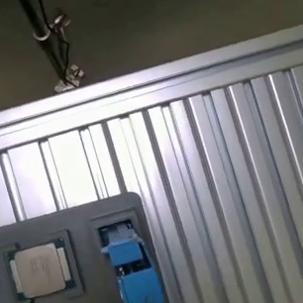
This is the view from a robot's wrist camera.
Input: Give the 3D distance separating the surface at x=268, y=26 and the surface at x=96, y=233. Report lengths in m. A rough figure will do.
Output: 1.15
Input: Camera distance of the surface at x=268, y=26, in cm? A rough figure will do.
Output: 130
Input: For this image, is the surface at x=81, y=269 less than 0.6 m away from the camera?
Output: yes
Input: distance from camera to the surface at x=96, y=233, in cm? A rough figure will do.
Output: 33
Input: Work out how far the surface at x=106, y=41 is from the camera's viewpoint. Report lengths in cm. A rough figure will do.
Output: 123
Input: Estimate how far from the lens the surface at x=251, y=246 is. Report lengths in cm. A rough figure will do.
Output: 37
